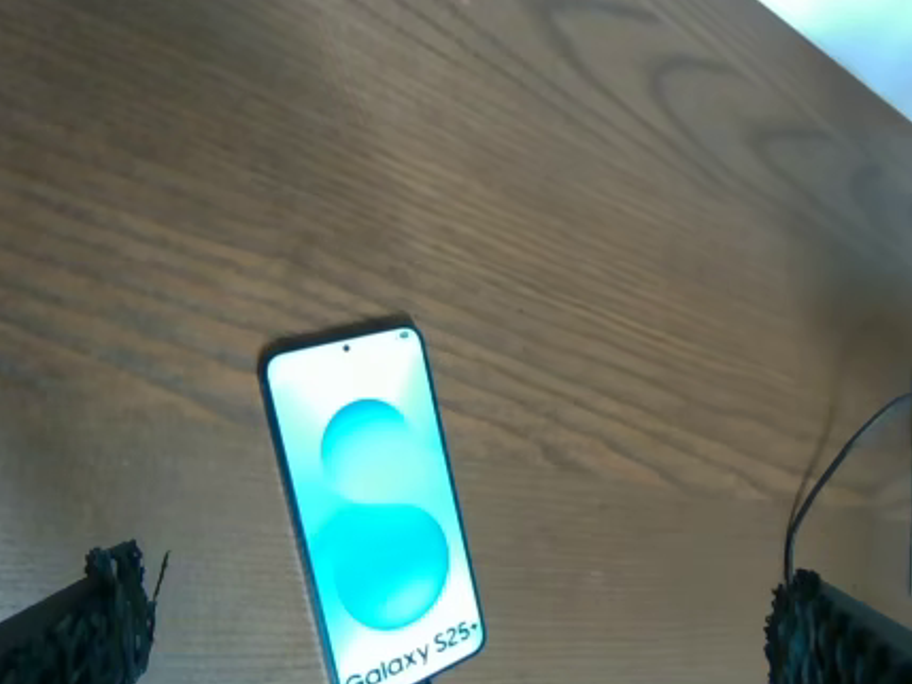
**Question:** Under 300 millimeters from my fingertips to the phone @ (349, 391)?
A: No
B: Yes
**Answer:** B: Yes

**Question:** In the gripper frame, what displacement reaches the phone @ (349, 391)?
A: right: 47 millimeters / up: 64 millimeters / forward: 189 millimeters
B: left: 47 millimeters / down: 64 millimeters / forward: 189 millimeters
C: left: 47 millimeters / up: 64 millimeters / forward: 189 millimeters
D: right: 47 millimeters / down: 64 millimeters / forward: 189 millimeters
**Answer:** B: left: 47 millimeters / down: 64 millimeters / forward: 189 millimeters

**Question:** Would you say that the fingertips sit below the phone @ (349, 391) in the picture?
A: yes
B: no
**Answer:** A: yes

